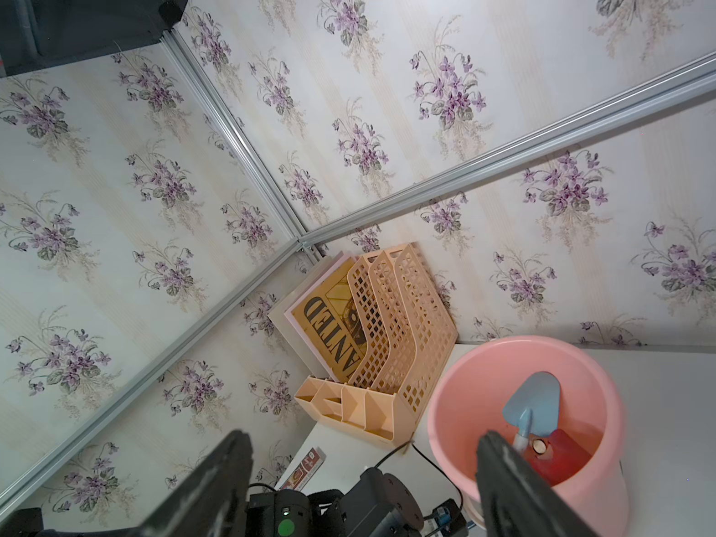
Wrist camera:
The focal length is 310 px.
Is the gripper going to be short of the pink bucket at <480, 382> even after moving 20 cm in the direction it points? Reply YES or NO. YES
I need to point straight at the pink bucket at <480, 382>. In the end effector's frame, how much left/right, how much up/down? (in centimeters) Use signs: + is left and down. -19, 27
